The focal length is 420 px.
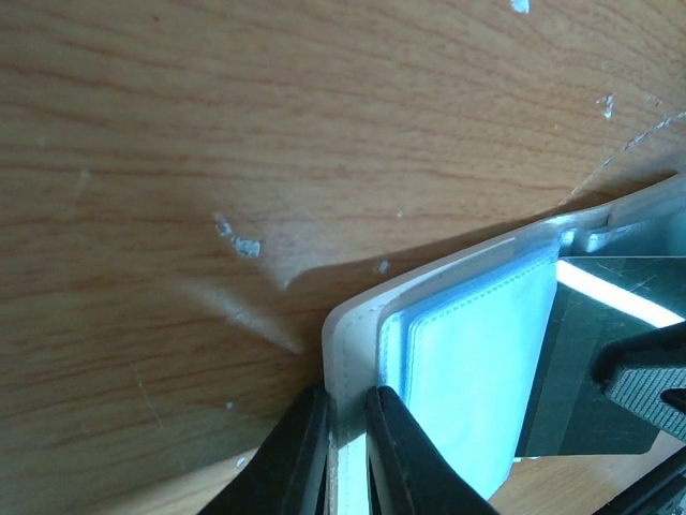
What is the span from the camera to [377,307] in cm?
8.9

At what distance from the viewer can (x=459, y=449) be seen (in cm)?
12.0

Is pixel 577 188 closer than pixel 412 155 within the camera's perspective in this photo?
No

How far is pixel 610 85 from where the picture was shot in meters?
0.110

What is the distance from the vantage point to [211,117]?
6.1 centimetres

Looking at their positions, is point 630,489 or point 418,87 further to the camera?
point 630,489

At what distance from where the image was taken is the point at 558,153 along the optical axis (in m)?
0.109

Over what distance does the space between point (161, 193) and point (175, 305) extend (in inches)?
0.74

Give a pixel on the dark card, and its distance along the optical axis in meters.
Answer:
(584, 366), 0.136 meters

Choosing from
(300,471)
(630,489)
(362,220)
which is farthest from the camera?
(630,489)

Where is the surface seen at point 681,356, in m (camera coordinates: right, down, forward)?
(0.102, 0.029, 0.124)

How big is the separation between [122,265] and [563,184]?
111 mm

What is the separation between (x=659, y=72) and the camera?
0.395 feet

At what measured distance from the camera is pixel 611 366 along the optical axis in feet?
0.437

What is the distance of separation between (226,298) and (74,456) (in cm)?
3.6

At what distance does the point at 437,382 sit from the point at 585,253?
0.060 m

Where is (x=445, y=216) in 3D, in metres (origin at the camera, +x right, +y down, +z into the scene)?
(0.024, -0.010, 0.095)

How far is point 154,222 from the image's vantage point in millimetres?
62
